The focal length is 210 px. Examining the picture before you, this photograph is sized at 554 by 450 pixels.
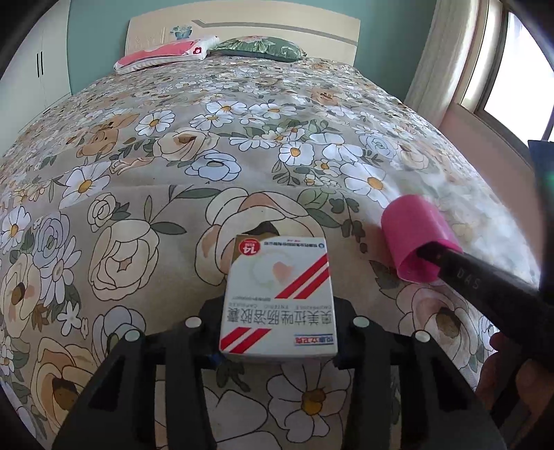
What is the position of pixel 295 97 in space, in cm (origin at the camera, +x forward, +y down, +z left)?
(40.0, -29.3, -3.6)

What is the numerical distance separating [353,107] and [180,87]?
44.0cm

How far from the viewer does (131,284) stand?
10.8cm

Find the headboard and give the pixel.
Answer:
[242, 27]

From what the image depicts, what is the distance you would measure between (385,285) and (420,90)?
67.58 inches

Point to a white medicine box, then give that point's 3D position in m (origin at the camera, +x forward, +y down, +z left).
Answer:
[280,294], at (0.080, 0.025, 0.000)

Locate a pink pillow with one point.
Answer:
[162, 55]

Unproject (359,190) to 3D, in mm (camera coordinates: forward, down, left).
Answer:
(203, -41, -82)

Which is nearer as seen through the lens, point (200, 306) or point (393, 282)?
point (200, 306)

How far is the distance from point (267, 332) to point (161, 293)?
0.08 metres

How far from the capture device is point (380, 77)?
1231 mm

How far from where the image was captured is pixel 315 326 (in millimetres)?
73

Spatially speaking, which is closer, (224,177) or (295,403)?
(295,403)

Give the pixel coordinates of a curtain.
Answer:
(440, 52)

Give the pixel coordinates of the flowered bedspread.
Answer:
[172,180]

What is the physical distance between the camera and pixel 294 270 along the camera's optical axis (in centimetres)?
8.8

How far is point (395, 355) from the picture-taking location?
62 millimetres

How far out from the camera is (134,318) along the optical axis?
3.80 inches

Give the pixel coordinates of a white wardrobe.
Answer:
(41, 69)

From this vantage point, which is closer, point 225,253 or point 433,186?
point 225,253

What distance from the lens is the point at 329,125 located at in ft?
1.00

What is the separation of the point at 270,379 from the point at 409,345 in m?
0.07

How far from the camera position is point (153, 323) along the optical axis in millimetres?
98
